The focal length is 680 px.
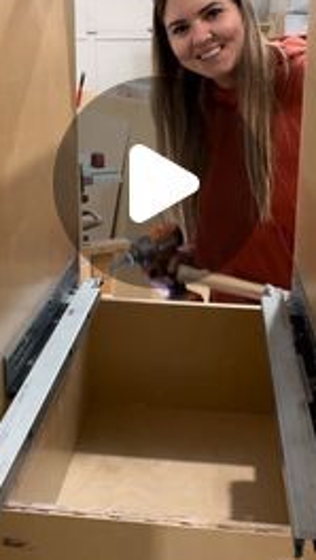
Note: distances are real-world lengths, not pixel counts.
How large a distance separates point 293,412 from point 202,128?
0.69 metres

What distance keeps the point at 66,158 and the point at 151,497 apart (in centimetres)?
57

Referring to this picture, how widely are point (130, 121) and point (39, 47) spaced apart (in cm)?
38

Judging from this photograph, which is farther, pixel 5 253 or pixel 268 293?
pixel 268 293

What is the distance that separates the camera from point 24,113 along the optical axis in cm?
94

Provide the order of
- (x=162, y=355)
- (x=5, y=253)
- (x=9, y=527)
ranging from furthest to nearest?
1. (x=162, y=355)
2. (x=5, y=253)
3. (x=9, y=527)

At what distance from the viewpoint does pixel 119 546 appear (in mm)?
749

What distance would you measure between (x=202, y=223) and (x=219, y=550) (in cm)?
81

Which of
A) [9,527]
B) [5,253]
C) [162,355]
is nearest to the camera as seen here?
[9,527]

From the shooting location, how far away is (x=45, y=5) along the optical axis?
1.01m

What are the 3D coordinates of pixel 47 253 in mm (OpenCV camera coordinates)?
(-188, -49, 1156)

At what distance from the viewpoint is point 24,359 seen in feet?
3.27

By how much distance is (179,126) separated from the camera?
1.38 metres

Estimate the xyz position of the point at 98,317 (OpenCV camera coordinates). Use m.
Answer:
(-0.11, 0.06, 1.25)

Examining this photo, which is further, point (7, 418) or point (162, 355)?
point (162, 355)

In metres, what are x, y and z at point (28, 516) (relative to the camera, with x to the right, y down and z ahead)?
(-0.14, 0.24, 0.76)

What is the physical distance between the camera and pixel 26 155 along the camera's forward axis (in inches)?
38.4

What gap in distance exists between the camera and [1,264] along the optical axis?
90cm

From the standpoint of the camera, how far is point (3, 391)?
929 mm

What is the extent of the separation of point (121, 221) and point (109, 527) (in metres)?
0.77

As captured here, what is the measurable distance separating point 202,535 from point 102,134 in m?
0.78

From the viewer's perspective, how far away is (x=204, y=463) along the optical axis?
1.08 metres
